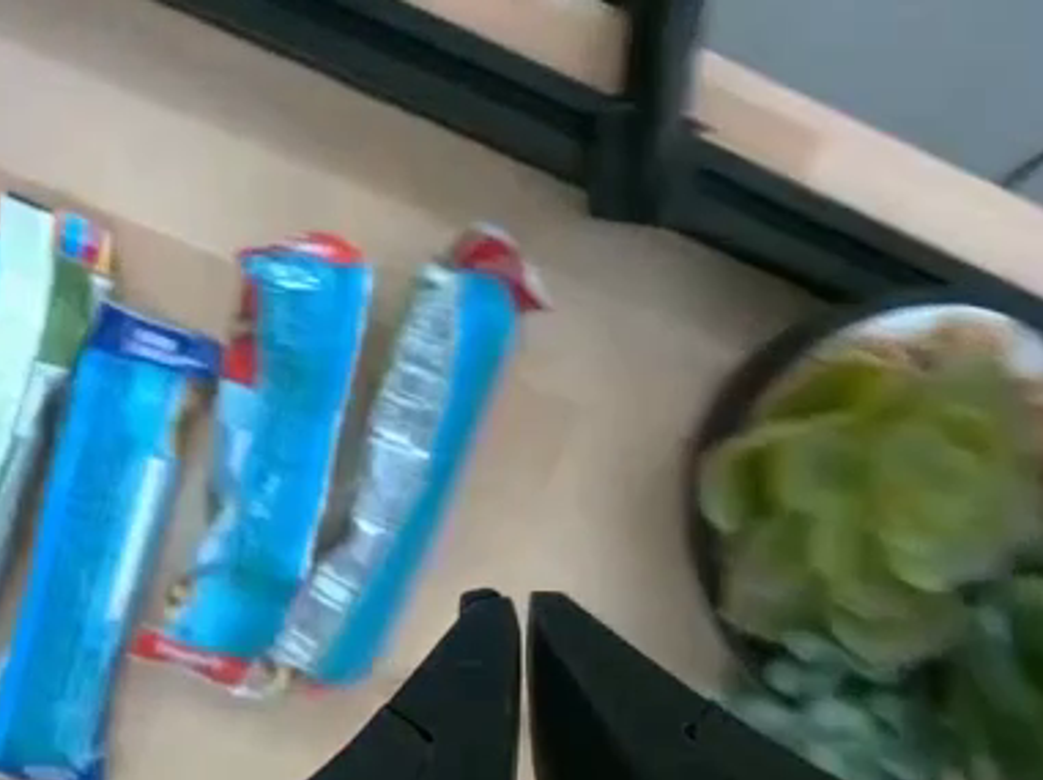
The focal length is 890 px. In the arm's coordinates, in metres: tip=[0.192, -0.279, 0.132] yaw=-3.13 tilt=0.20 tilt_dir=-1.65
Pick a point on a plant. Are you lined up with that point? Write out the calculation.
Plant: at (954, 551)
Going straight down, the gripper lands at: (485, 473)
Offset right in the image ≈ 0.091 m
Offset up in the image ≈ -0.005 m
Image right, in the arm's axes = (cos(yaw), sin(yaw)) = (cos(-3.13), sin(-3.13)) = (-1.000, -0.012)
Image up, in the arm's axes = (-sin(yaw), cos(yaw)) = (0.012, -1.000)
Move = offset right × image right + offset up × image up = 0.091 × (-1.000, -0.012) + (-0.005) × (0.012, -1.000) = (-0.091, 0.004) m
Target = tip + move = (0.192, -0.279) + (-0.091, 0.004) = (0.101, -0.275) m
Distance to move = √((-0.091)² + 0.004²) = 0.091 m
Lined up (within 0.02 m)? 0.091 ≥ 0.02, so no
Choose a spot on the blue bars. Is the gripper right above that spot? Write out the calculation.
Blue bars: at (94, 515)
Going straight down, the gripper lands at: (485, 473)
Offset right in the image ≈ -0.100 m
Offset up in the image ≈ -0.007 m
Image right, in the arm's axes = (cos(yaw), sin(yaw)) = (cos(-3.13), sin(-3.13)) = (-1.000, -0.012)
Image up, in the arm's axes = (-sin(yaw), cos(yaw)) = (0.012, -1.000)
Move = offset right × image right + offset up × image up = -0.100 × (-1.000, -0.012) + (-0.007) × (0.012, -1.000) = (0.100, 0.008) m
Target = tip + move = (0.192, -0.279) + (0.100, 0.008) = (0.292, -0.271) m
Distance to move = √(0.100² + 0.008²) = 0.100 m
Lined up (within 0.02 m)? 0.100 ≥ 0.02, so no
